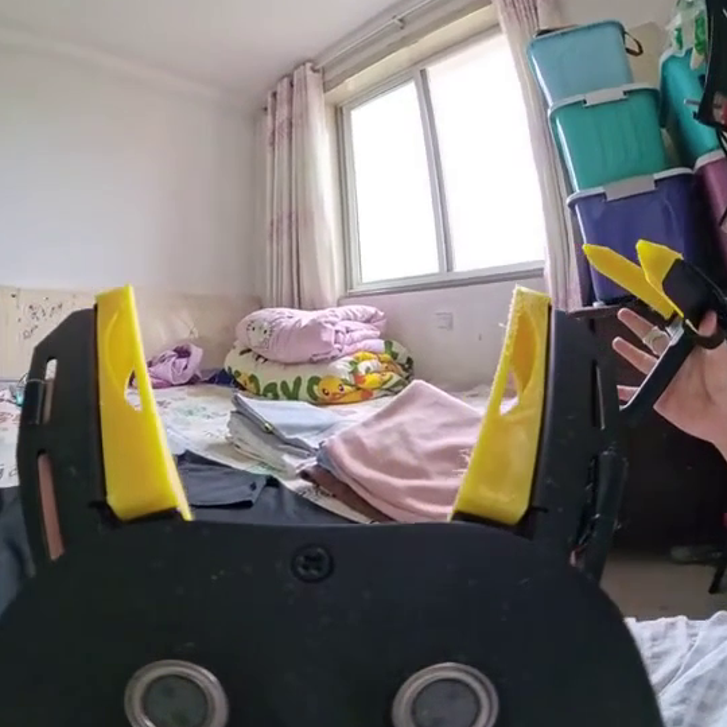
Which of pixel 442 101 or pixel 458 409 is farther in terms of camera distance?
pixel 442 101

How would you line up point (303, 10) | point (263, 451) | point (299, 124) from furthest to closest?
1. point (299, 124)
2. point (303, 10)
3. point (263, 451)

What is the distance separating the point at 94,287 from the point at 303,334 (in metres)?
1.45

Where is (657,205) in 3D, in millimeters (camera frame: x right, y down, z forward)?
(882, -395, 860)

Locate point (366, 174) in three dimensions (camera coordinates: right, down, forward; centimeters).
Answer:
(4.4, -132.3, 244.6)

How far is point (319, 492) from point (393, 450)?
203mm

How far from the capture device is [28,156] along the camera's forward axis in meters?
1.50

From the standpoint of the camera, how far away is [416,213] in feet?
7.34

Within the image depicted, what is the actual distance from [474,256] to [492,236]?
154 mm

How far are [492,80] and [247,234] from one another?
216.7 cm

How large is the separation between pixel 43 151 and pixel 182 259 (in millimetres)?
1249

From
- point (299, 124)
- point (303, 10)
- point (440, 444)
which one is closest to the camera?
point (440, 444)

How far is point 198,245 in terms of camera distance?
8.310 feet

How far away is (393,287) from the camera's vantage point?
7.585ft

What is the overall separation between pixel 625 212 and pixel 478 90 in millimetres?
1474

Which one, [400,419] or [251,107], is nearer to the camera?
[400,419]

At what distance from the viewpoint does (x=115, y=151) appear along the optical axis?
1.93 m

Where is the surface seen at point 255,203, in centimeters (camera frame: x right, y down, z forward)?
(-90.5, -130.9, 286.6)

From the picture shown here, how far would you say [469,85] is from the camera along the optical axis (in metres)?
1.84

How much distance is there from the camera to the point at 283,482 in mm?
850

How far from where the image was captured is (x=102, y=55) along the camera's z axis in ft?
5.49

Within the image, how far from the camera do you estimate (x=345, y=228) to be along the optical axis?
255.3 cm

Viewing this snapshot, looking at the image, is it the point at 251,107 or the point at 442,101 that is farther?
the point at 251,107
